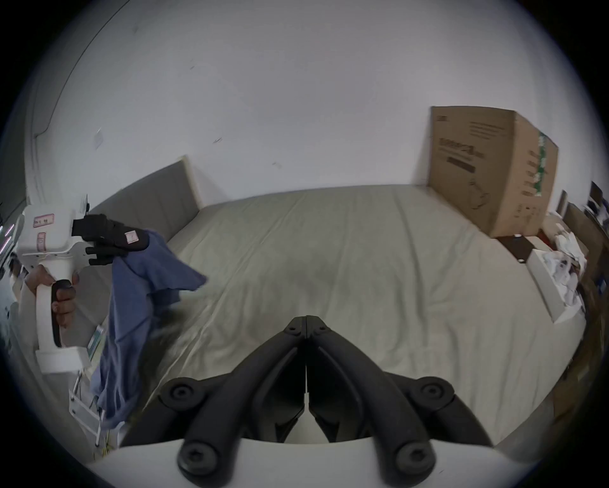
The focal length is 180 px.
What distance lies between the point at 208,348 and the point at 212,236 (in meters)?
0.520

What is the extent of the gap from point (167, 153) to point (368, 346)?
4.861 ft

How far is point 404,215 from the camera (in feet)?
2.114

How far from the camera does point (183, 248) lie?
0.676 meters

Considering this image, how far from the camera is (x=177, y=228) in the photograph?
2.814ft

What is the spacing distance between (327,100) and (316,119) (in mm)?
123

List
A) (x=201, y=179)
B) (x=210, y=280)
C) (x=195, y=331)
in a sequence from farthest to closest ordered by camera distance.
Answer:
(x=201, y=179)
(x=210, y=280)
(x=195, y=331)

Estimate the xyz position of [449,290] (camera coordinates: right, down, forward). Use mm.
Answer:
(354, 111, 337)

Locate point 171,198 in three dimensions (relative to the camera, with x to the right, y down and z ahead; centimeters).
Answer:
(-74.5, -25.7, 80.9)

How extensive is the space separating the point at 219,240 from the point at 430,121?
49.89 inches

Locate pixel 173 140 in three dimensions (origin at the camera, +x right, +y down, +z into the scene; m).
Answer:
(-0.870, -0.688, 0.858)

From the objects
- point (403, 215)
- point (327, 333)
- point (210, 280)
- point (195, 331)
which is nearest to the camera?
point (327, 333)

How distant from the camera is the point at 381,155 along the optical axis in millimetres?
874

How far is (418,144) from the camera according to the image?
0.799 metres

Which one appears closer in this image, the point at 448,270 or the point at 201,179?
the point at 448,270

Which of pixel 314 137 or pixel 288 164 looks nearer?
pixel 314 137

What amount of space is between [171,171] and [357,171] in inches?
42.44

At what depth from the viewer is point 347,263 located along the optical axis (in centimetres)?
47.5

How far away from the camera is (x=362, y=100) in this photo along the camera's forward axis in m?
0.709

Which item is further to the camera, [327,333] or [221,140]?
[221,140]

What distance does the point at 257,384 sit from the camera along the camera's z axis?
51mm

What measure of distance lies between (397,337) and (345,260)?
25.0 cm

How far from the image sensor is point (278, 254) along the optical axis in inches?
21.60
